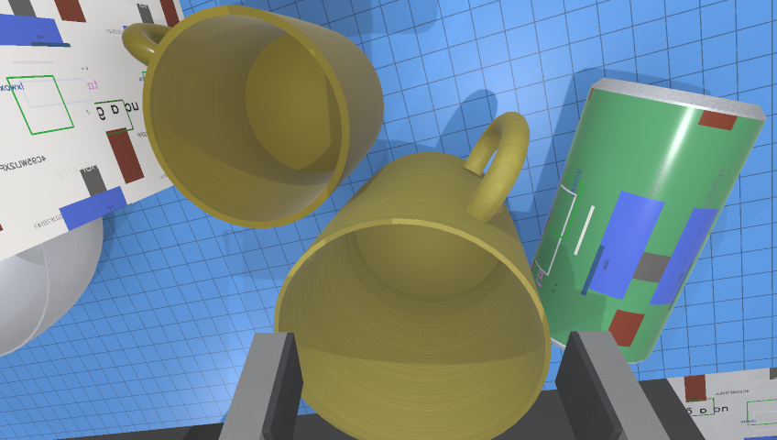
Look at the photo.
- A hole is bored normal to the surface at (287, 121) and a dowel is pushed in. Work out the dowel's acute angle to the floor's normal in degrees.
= 0
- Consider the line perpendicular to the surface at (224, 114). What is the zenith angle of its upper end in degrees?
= 89
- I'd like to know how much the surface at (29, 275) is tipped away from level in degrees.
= 44
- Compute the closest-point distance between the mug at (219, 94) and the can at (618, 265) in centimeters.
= 9.3
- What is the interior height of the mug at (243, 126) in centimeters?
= 7.9
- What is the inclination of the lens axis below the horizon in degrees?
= 68
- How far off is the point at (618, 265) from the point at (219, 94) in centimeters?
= 20.3
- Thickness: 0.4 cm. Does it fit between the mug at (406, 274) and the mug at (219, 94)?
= yes
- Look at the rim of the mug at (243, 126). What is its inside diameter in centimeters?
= 7.8
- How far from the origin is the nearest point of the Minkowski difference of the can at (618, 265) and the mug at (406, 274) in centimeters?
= 0.9
